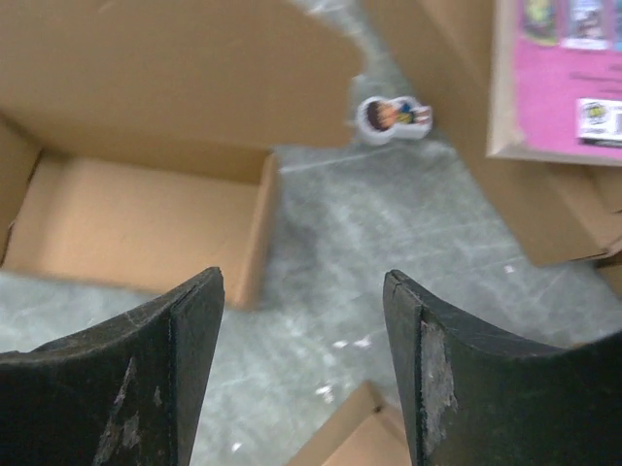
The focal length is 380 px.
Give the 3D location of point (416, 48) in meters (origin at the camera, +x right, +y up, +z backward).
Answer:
(0.067, 0.124, -0.258)

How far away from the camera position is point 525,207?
24.2cm

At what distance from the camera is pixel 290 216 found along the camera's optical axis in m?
0.271

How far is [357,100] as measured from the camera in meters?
0.284

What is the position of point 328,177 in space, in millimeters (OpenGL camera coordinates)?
(7, 38, -275)

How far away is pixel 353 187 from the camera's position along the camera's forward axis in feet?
0.899

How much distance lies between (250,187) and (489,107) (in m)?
0.163

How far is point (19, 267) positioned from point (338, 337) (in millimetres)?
227

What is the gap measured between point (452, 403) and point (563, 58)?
180 millimetres

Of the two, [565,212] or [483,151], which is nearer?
[565,212]

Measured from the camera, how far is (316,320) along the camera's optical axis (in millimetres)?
260

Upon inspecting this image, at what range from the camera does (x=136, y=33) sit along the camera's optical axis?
16.6cm

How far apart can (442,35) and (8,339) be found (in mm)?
345

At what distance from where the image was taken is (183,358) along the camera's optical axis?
0.100 meters

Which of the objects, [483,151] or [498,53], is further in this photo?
[483,151]

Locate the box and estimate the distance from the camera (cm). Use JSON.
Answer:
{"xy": [136, 222], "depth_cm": 26.9}

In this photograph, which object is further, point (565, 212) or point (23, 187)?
point (23, 187)

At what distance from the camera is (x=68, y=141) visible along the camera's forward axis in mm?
247
